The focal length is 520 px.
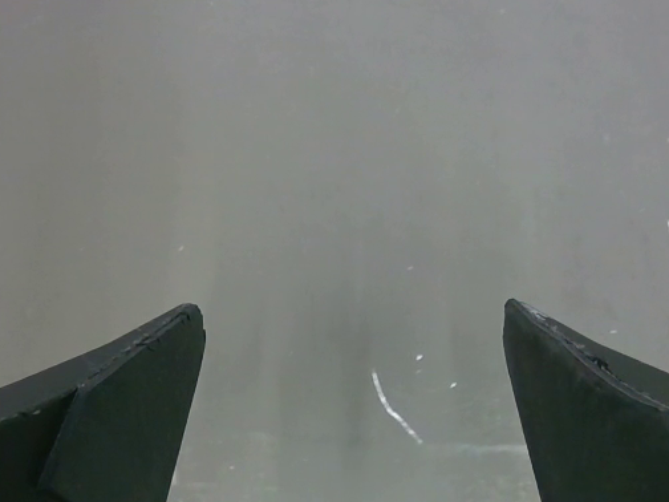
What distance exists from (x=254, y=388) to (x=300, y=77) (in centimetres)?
17.2

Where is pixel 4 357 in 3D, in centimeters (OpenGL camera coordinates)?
(-16.3, -5.3, -25.8)

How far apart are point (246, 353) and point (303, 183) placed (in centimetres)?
9.3

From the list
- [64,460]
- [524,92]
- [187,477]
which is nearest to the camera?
[64,460]

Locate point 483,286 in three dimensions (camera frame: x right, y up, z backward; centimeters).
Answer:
(7.7, -1.8, -26.4)

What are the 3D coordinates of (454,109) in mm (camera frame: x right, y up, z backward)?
(68, 80, -290)

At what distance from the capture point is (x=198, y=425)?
24.9 cm

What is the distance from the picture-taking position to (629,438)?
80 mm

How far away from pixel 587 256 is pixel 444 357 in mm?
94

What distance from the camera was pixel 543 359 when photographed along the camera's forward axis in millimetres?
116

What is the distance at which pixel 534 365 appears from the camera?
0.12 metres

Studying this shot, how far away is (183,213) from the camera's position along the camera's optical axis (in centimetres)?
27.6

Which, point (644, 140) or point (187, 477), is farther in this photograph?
point (644, 140)

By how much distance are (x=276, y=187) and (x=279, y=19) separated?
0.351ft

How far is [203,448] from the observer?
24.6 centimetres

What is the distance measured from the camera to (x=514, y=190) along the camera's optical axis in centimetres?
27.7

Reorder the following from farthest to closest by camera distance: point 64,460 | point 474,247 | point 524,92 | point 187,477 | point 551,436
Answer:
point 524,92, point 474,247, point 187,477, point 551,436, point 64,460

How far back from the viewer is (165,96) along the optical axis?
294mm

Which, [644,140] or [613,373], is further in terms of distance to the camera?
[644,140]

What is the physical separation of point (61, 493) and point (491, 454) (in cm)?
21.0

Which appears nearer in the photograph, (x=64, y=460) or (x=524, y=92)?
(x=64, y=460)

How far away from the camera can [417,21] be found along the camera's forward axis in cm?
30.5

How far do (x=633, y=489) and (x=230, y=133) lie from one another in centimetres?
25.5
